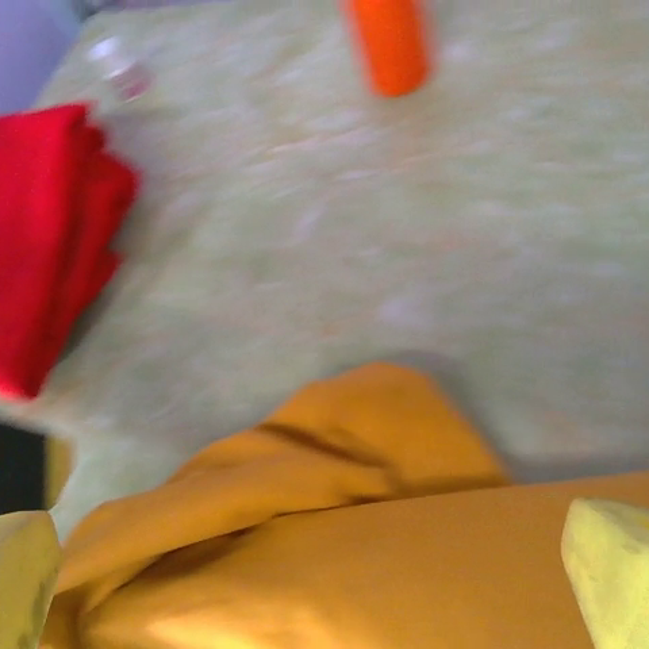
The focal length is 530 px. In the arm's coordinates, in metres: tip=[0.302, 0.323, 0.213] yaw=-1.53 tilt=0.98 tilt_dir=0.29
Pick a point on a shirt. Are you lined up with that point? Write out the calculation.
Shirt: pixel (404, 541)
Where the gripper would land if it went straight down: (436, 572)
Gap right in the picture ≈ -0.012 m
Gap up in the picture ≈ 0.012 m
Picture right, in the arm's axes = (cos(yaw), sin(yaw)) = (cos(-1.53), sin(-1.53)) = (0.041, -0.999)
Picture up, in the arm's axes = (-sin(yaw), cos(yaw)) = (0.999, 0.041)
Move = gap right · picture right + gap up · picture up = -0.012 · (0.041, -0.999) + 0.012 · (0.999, 0.041) = (0.011, 0.012) m
New position = tip + move = (0.302, 0.323) + (0.011, 0.012) = (0.313, 0.335) m
Distance to move = √(0.011² + 0.012²) = 0.016 m
Lined up (within 0.02 m)? 0.016 < 0.02, so yes
